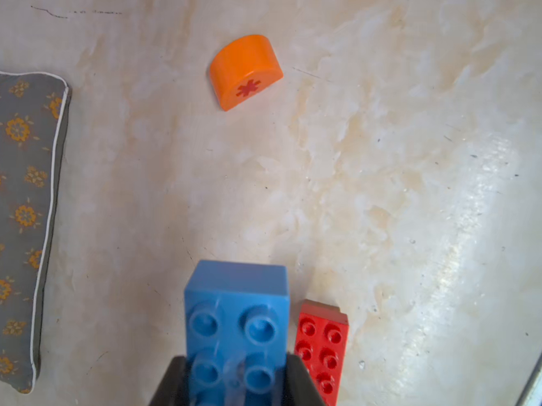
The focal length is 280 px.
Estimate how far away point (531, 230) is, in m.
0.207
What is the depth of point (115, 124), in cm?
32.1
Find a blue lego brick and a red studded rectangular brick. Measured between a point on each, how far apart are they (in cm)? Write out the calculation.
Blue lego brick: pixel (236, 294), depth ≈ 8.0 cm
Red studded rectangular brick: pixel (321, 337), depth ≈ 18.3 cm
Difference across the image ≈ 7.9 cm
Depth difference = 18.3 - 8.0 = 10.3 cm
Straight-line distance = √(difference across the image² + depth difference²) = √(7.9² + 10.3²) = 13.0 cm
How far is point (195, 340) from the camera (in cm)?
8.4
